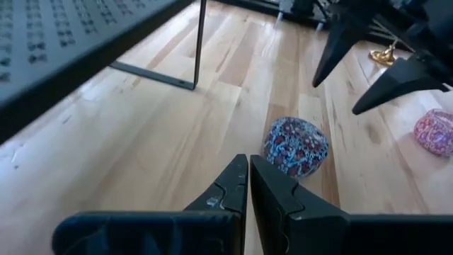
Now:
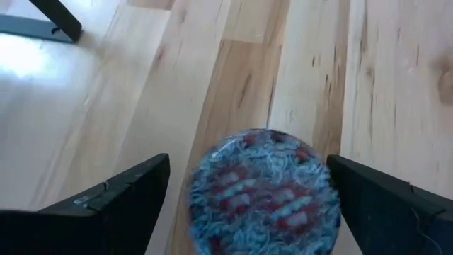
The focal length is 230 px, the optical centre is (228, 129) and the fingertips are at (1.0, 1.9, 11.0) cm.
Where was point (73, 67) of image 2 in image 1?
[192, 100]
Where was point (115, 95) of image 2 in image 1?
[217, 115]
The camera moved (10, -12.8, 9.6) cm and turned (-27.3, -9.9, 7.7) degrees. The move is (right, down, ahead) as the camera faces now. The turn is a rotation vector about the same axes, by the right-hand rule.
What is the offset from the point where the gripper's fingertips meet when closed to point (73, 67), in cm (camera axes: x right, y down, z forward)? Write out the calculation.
In image 1: (192, 100)
Lens distortion: small
With the camera's turn undone = (192, 100) rotated by (27.3, 9.9, -7.7) degrees = (217, -24)
Shift in x = 217 - 73 = 144 px
Pixels from centre = 217 - 228 = -11 px
Depth = (focal length · move right - pixels from centre · move ahead) / shift = (230 · 10 - (-11) · 9.6) / 144 = (2300 - (-105.6)) / 144 = 2405.6 / 144 = 16.7 cm
Right of the camera = (x - centre x) · depth / focal length = (73 - 228) · 16.7 / 230 = -11.3 cm
Down from the camera = (y - centre y) · depth / focal length = (67 - 129) · 16.7 / 230 = -4.5 cm
Offset = (right, down, depth) - fingertips = (-11.3, -4.5, 16.7) - (1.0, 1.9, 11.0) = (-12.3, -6.4, 5.7) cm
Between the fingers? no
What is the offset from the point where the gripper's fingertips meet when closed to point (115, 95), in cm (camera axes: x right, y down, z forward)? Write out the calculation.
In image 1: (217, 115)
Lens distortion: small
With the camera's turn undone = (217, 115) rotated by (27.3, 9.9, -7.7) degrees = (249, -9)
Shift in x = 249 - 115 = 134 px
Pixels from centre = 249 - 228 = 21 px
Depth = (focal length · move right - pixels from centre · move ahead) / shift = (230 · 10 - 21 · 9.6) / 134 = (2300 - 201.6) / 134 = 2098.4 / 134 = 15.7 cm
Right of the camera = (x - centre x) · depth / focal length = (115 - 228) · 15.7 / 230 = -7.7 cm
Down from the camera = (y - centre y) · depth / focal length = (95 - 129) · 15.7 / 230 = -2.3 cm
Offset = (right, down, depth) - fingertips = (-7.7, -2.3, 15.7) - (1.0, 1.9, 11.0) = (-8.7, -4.2, 4.7) cm
Between the fingers? no
